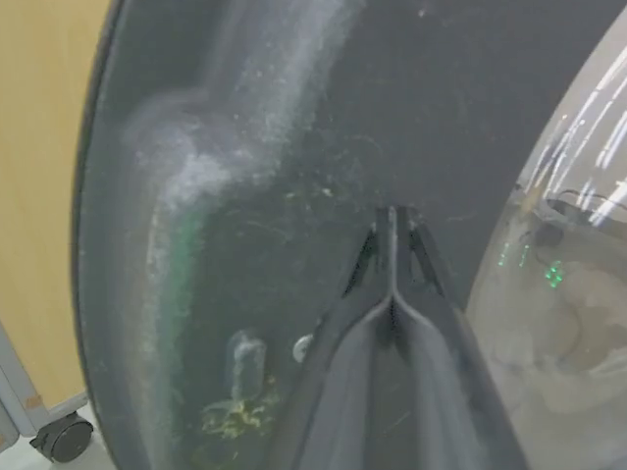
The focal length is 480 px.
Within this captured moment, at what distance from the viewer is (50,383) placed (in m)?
0.70

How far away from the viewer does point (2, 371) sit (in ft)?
2.18

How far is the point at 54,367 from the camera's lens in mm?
697

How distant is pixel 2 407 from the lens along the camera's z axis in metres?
0.69
